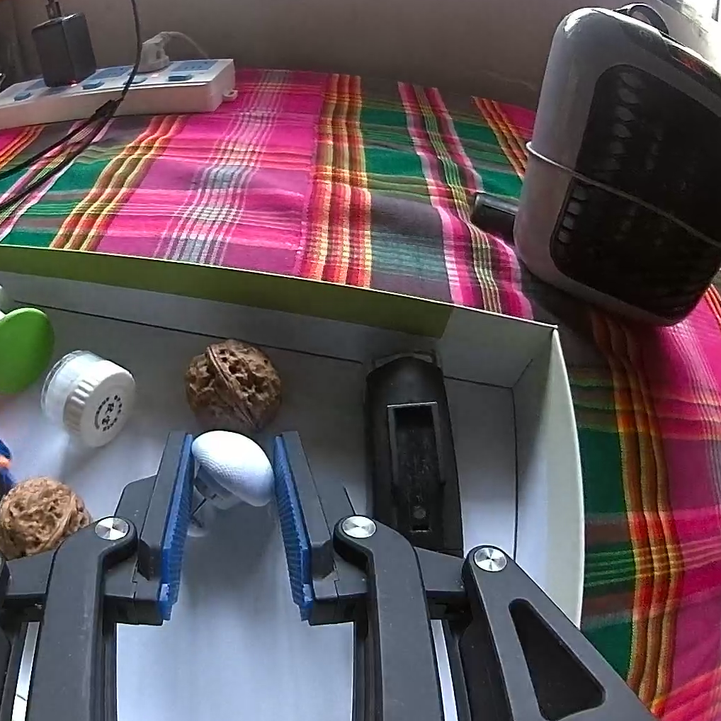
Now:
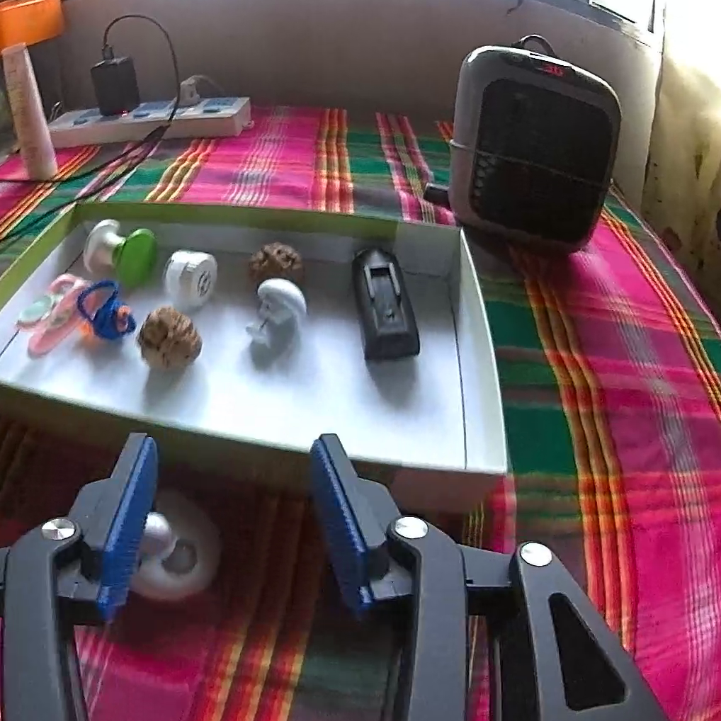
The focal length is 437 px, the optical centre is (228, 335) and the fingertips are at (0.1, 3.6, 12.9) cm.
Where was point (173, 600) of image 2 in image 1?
out of view
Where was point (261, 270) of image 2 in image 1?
[203, 398]
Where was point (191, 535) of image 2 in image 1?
out of view
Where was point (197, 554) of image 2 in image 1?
out of view
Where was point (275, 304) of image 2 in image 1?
[217, 488]
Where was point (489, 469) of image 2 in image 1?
out of view
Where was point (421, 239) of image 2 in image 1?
[482, 334]
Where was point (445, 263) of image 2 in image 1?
[514, 369]
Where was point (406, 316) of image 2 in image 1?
[449, 526]
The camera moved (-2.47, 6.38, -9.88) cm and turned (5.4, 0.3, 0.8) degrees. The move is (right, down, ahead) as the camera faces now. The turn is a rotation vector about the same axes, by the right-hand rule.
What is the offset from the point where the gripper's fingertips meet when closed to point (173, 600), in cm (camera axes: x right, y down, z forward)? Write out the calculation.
Match in image 1: out of view, so can't triangulate
Depth by eye ~ 12.0 cm
Right of the camera ~ -1.8 cm
Down from the camera ~ 8.4 cm
Offset = (right, down, depth) - fingertips = (-1.8, 8.4, 12.0) - (0.1, 3.6, 12.9) = (-1.9, 4.8, -0.9) cm
Is that point where the fingertips would close? no
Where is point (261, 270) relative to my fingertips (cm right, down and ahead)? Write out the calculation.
Match in image 1: (203, 398)
Lens distortion: small
Corrected for the turn = (203, 398) rotated by (-5.4, -0.3, -0.8) degrees = (201, 441)
Disparity in y = 441 - 270 = 171 px
Pixels from centre = 441 - 335 = 106 px
Depth = (focal length * move down - pixels from centre * move ahead) / disparity = (437 * 6.38 - 106 * (-9.88)) / 171 = (2788.06 - (-1047.28)) / 171 = 3835.34 / 171 = 22.4 cm
Right of the camera = (x - centre x) * depth / focal length = (261 - 228) * 22.4 / 437 = 1.7 cm
Down from the camera = (y - centre y) * depth / focal length = (270 - 335) * 22.4 / 437 = -3.3 cm
Offset = (right, down, depth) - fingertips = (1.7, -3.3, 22.4) - (0.1, 3.6, 12.9) = (1.6, -6.9, 9.5) cm
Is that point where the fingertips would close? no
